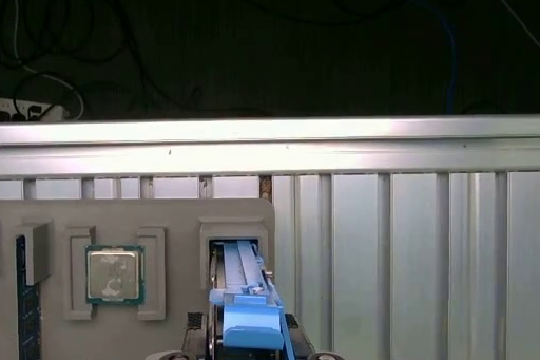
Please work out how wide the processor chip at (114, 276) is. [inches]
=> It's about 1.4in across.
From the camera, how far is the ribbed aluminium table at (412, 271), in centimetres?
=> About 28.3cm.
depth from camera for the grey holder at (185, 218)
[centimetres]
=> Maybe 27.4cm.
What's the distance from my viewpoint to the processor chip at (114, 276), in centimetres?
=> Depth: 26.2cm.
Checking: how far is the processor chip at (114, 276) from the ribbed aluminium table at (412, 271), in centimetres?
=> Approximately 19.9cm.
